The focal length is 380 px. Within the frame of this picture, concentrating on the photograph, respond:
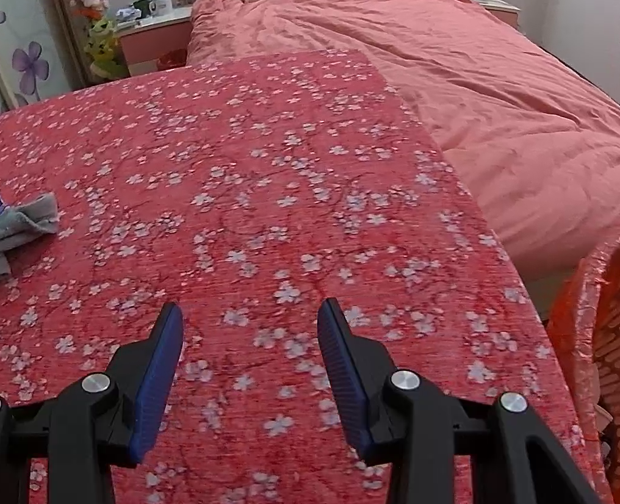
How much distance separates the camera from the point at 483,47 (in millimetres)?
1097

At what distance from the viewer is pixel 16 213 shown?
6.77 inches

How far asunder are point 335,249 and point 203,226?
3.00 inches

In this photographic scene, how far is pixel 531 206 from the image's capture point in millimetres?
566

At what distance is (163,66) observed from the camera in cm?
151.3

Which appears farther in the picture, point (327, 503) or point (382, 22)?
point (382, 22)

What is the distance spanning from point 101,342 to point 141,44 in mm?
1894

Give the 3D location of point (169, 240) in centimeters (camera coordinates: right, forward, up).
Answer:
(-7.9, 20.2, 0.6)

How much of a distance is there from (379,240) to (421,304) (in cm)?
4.4

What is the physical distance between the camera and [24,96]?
4.044 ft

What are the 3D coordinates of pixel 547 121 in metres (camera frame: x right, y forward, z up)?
(0.616, 0.773, 0.305)

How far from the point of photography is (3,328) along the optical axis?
0.514 feet

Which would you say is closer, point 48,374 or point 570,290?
point 48,374

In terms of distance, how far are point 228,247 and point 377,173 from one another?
0.107m

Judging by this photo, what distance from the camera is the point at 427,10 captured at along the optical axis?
1.372 meters

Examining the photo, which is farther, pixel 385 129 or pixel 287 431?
pixel 385 129

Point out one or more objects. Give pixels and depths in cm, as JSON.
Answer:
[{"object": "bed", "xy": [497, 94], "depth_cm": 86.1}, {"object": "bedside table", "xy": [155, 33], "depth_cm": 150.4}]

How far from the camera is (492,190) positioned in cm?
58.7
